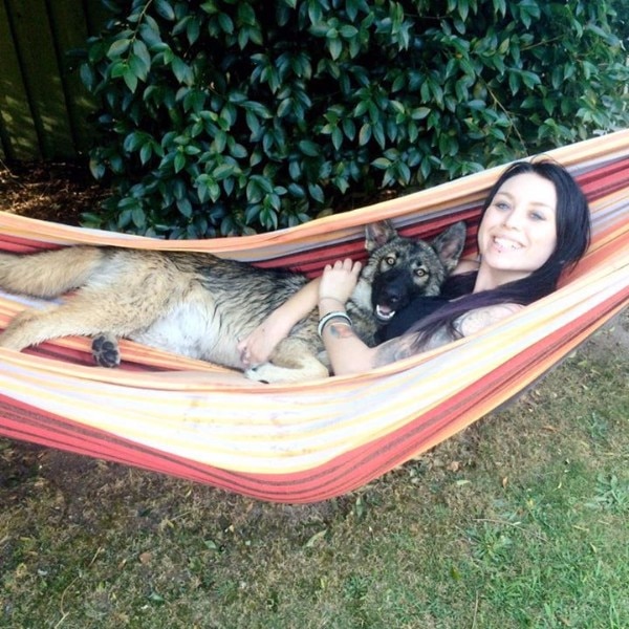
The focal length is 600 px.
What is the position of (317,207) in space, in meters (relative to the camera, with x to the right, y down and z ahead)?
(0.02, -0.70, 3.91)

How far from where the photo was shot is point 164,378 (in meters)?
2.18

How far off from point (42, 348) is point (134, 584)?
1032mm

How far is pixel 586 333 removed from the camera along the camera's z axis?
7.35 ft

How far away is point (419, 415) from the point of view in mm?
1900

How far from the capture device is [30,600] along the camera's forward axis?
2.32 m

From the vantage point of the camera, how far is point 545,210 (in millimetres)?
2314

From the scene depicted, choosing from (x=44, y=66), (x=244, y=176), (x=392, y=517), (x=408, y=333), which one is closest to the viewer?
(x=408, y=333)

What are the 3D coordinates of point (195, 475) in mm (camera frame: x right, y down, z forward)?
(-384, 519, 1927)

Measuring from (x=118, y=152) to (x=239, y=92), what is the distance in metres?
0.84

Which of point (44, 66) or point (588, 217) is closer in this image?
point (588, 217)

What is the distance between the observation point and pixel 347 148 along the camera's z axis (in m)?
3.55

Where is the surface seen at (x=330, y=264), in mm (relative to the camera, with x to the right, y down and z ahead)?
(80, -245, 2943)

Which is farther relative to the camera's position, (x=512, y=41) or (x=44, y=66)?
(x=44, y=66)

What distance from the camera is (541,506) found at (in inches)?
112

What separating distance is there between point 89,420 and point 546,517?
2117 mm

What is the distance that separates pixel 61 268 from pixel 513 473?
238 cm

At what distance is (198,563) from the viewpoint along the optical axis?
2518mm

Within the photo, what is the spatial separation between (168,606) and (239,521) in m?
0.47

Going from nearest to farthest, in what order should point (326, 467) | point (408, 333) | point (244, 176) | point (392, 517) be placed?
1. point (326, 467)
2. point (408, 333)
3. point (392, 517)
4. point (244, 176)

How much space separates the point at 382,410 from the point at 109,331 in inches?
53.1

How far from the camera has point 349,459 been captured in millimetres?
1858

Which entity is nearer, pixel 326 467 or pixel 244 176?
pixel 326 467
